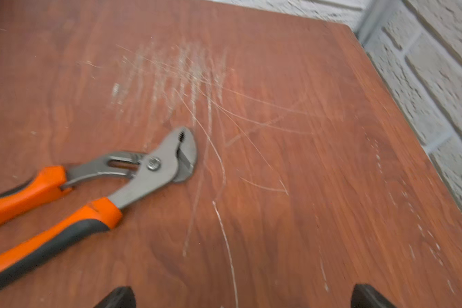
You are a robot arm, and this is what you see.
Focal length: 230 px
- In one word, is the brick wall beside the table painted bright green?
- No
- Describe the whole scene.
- A pair of pliers with orange and black handles lies on a reddish-brown wood-look surface covered in pale scratches. Whitish brick walls run along the far and right sides of the surface. Two dark gripper tips show at the bottom edge of the view.
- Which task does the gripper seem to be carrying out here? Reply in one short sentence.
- It may be about to pick up the hand tool, though it isn't holding anything yet.
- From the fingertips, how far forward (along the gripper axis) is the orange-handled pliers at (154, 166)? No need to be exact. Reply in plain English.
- I'd say 86 mm.
